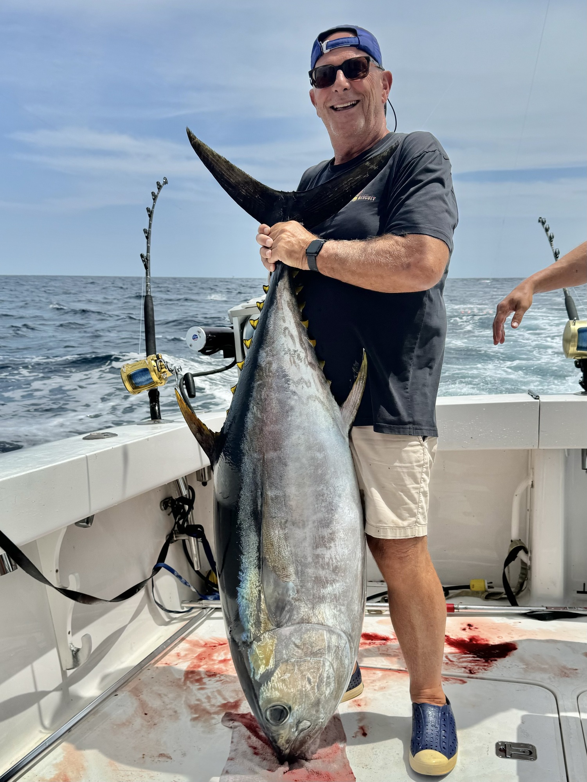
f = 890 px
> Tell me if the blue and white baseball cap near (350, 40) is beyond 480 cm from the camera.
no
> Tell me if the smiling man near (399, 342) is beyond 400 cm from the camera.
no
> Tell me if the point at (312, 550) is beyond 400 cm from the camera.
no
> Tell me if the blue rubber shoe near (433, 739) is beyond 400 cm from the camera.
no
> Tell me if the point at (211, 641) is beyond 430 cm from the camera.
no
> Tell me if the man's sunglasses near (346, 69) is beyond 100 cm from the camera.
yes
